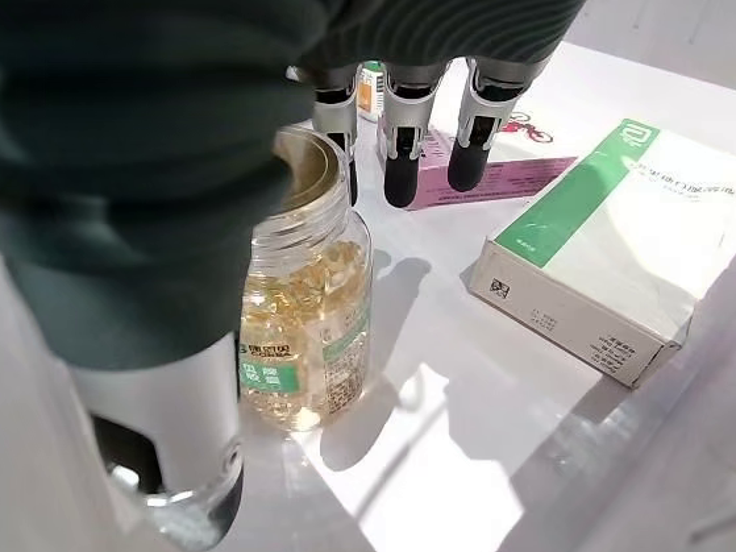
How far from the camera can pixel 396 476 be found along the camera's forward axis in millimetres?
143

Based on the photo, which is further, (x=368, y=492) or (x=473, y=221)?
(x=473, y=221)

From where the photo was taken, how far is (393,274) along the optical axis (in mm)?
209

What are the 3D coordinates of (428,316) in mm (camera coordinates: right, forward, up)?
(29, 191, -20)

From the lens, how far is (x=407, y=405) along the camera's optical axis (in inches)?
6.34

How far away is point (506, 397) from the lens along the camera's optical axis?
16.4 centimetres

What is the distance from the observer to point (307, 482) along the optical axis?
0.142 meters

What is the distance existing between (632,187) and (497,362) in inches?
4.72

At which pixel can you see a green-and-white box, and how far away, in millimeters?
(615, 240), 180 millimeters

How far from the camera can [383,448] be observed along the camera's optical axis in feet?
0.491

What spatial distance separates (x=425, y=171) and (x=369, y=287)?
0.127m

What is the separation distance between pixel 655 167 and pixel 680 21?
3.20 inches

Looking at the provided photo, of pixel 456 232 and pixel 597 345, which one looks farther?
pixel 456 232

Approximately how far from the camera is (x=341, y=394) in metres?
0.144

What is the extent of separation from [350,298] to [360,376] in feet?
0.154

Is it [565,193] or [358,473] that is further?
[565,193]

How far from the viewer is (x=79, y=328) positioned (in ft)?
0.170

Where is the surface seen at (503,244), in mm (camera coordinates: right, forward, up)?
(59, 175, 13)
